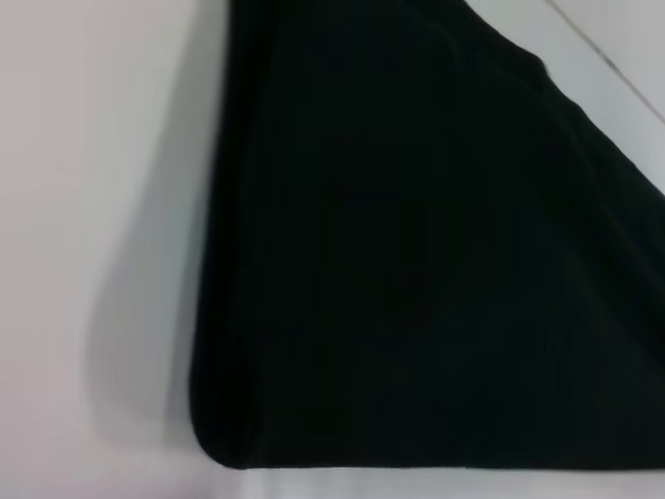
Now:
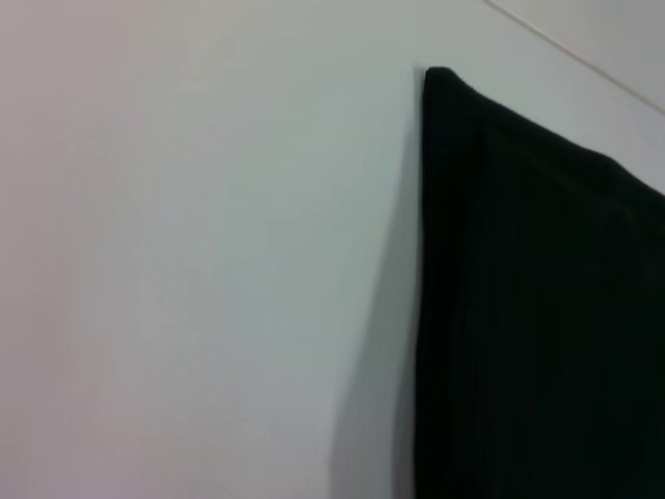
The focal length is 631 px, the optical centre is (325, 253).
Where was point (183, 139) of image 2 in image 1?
out of view
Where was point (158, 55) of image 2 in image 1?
out of view
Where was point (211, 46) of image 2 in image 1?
out of view
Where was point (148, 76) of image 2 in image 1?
out of view
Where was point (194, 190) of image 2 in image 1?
out of view
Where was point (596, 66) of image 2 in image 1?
out of view
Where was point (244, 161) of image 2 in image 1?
out of view
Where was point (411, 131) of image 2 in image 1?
out of view
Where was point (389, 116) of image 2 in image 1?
out of view
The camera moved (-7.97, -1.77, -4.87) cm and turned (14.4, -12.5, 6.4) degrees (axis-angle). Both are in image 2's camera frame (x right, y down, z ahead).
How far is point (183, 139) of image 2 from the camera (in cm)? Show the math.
Same point in image 1: out of view, so can't triangulate
Depth ≈ 21.2 cm
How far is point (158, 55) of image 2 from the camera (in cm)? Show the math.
Same point in image 1: out of view, so can't triangulate
Depth ≈ 22.0 cm
